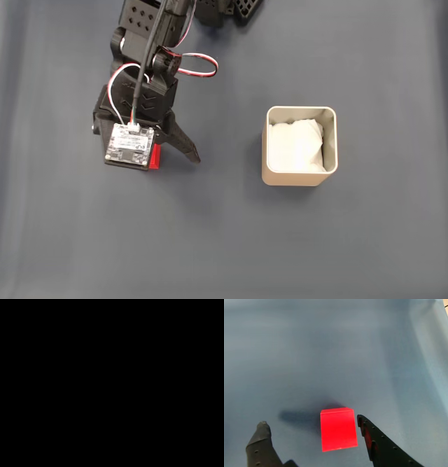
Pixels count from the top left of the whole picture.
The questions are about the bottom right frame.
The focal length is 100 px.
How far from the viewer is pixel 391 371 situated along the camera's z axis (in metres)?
0.15

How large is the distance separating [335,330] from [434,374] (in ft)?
0.54

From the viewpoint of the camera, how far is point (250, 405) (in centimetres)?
12.3

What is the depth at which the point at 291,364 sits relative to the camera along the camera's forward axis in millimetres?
135

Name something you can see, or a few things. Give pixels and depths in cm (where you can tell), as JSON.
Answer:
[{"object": "mat", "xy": [333, 340], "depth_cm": 14.5}, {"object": "cube", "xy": [339, 429]}]

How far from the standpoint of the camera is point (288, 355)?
137 mm

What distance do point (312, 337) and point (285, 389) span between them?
7.9cm

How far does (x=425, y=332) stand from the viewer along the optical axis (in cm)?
16.2

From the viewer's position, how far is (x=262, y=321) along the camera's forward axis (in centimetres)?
14.0

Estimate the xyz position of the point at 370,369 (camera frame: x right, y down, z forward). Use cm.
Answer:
(4.9, -2.0, 14.4)

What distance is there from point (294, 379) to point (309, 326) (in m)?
0.08

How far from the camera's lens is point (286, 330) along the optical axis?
5.56 inches

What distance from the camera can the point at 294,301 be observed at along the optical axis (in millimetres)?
147

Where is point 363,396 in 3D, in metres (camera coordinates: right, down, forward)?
(0.037, 0.018, 0.137)

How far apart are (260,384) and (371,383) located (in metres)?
0.14
